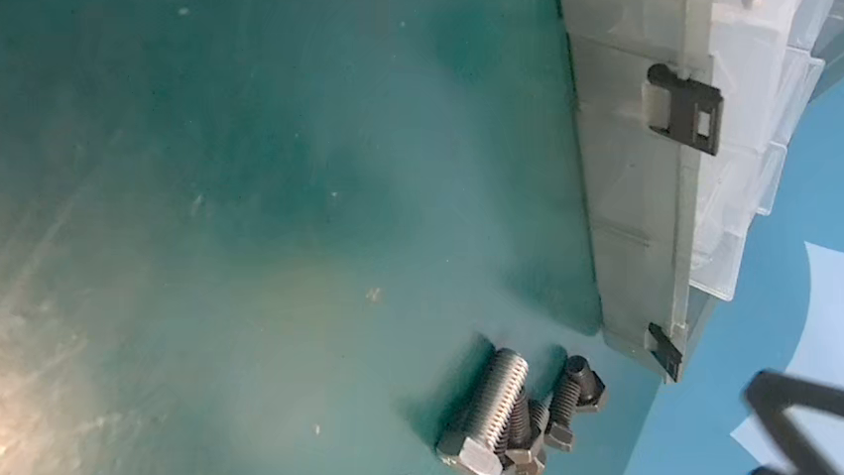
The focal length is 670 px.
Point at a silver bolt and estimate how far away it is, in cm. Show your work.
Position in the image: (471, 440)
Endpoints: (463, 474), (527, 365)
Span in the image = sqrt((527 - 463)^2 + (474 - 365)^2) = 126 px
True span ≈ 4.8 cm
Distance from the camera = focal length * true span / span in the image = 670 * 4.8 / 126 = 25.5 cm
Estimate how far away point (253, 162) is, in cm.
13.7
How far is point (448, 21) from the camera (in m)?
0.175
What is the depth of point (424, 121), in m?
0.181
